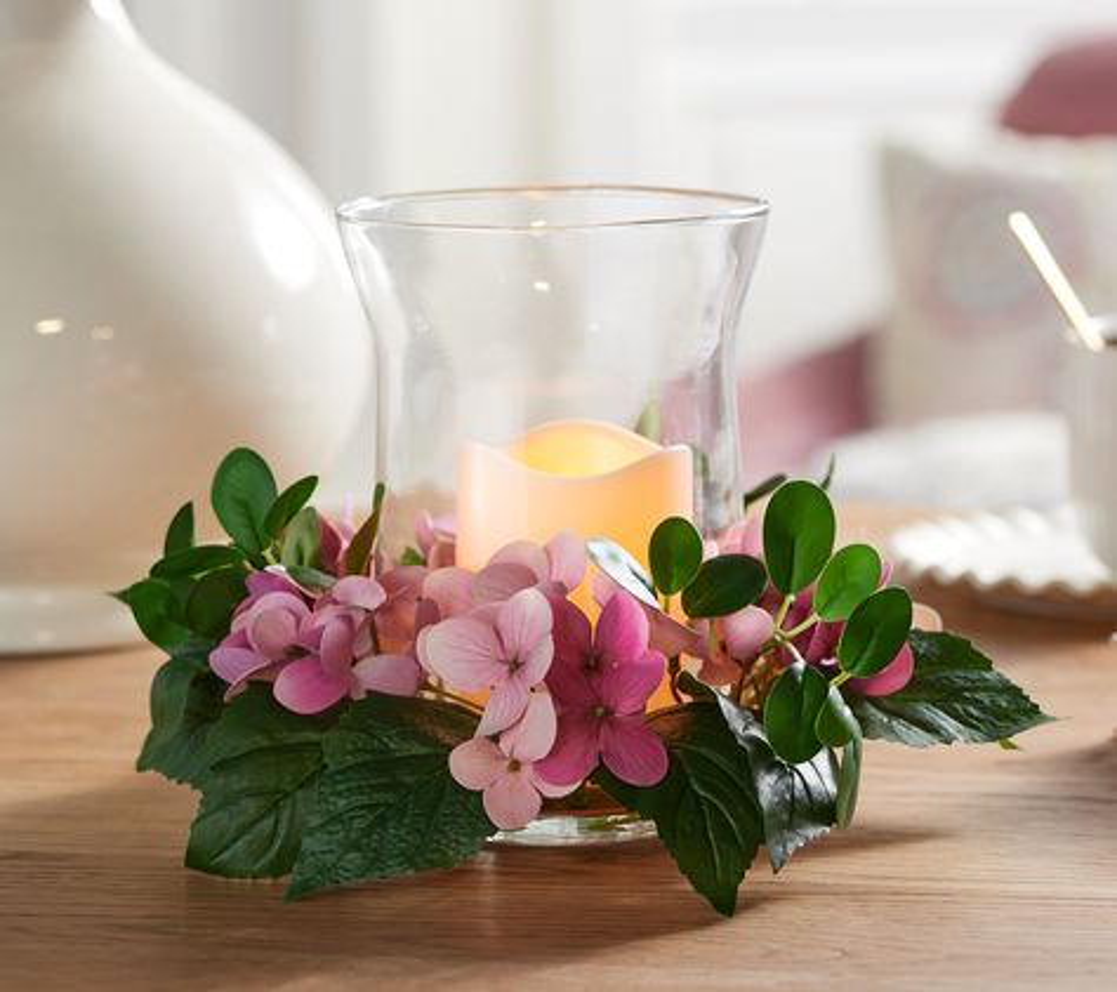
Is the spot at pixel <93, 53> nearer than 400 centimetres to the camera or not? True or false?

true

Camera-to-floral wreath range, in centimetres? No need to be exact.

It's roughly 112 centimetres from the lens.

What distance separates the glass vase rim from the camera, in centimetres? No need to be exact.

I'd estimate 124 centimetres.

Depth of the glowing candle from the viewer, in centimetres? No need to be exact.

The camera is 117 centimetres from the glowing candle.

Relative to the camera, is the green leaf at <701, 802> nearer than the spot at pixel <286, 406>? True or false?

true

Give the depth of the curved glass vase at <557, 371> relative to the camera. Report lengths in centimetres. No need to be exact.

That's 118 centimetres.

